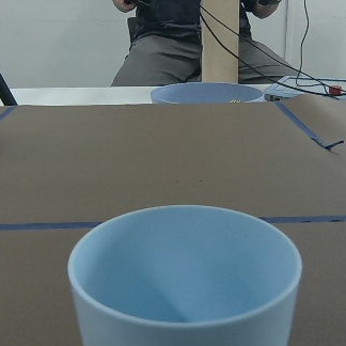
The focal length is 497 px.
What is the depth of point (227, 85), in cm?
94.5
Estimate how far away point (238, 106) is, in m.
0.74
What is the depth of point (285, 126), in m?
0.63
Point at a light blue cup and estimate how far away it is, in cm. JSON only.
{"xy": [186, 295], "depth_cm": 20.5}
